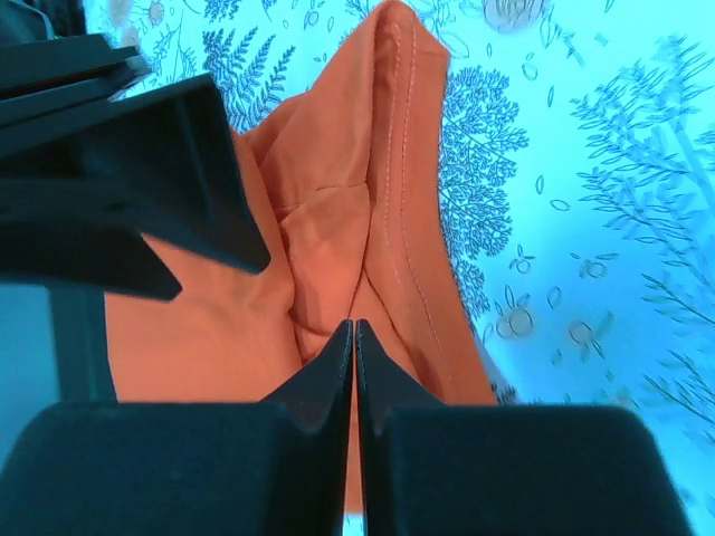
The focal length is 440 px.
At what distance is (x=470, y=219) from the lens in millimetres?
203

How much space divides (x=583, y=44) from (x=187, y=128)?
0.522ft

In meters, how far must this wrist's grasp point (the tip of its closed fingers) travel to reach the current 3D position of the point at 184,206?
0.07

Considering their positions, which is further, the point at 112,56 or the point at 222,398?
the point at 222,398

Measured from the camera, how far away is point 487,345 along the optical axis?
0.20 meters

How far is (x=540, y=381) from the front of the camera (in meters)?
0.19

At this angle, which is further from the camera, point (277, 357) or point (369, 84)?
point (277, 357)

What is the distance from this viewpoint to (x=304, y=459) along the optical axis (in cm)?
4.6

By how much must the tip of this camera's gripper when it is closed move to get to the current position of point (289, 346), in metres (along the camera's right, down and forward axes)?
(-0.035, 0.020, 0.086)

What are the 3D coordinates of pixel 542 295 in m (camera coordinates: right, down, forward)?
(0.079, 0.010, 0.187)

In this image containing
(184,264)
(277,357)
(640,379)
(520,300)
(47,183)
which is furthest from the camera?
(184,264)

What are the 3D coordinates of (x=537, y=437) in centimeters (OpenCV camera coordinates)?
(1.3, 1.2, 3.2)

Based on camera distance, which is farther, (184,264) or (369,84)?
(184,264)

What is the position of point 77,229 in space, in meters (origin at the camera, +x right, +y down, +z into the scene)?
(-0.117, -0.018, 0.182)

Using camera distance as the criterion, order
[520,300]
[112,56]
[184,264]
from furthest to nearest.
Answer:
1. [184,264]
2. [520,300]
3. [112,56]

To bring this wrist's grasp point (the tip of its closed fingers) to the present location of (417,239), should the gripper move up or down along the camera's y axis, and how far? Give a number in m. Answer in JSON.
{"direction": "up", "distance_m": 0.035}

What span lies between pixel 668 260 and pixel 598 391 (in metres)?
0.06

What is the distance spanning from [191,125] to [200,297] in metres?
0.12

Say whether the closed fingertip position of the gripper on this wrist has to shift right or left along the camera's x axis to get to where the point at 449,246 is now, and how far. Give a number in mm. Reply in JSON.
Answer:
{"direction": "right", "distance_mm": 45}

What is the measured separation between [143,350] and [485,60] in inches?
10.06

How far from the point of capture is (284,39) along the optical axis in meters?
0.26

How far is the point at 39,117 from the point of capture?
100 mm

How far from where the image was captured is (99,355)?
386 mm

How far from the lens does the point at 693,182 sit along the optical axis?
158mm

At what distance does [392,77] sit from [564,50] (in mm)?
74

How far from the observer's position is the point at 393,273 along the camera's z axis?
0.21 metres

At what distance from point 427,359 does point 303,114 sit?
137 mm
